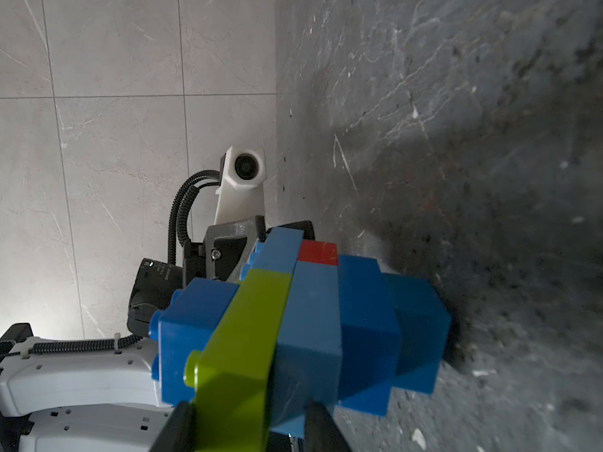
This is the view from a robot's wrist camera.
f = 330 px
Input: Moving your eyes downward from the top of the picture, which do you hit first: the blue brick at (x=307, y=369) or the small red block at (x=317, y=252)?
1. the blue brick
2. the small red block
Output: 2
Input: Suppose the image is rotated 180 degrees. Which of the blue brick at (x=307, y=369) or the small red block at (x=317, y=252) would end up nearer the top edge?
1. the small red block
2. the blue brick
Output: 2
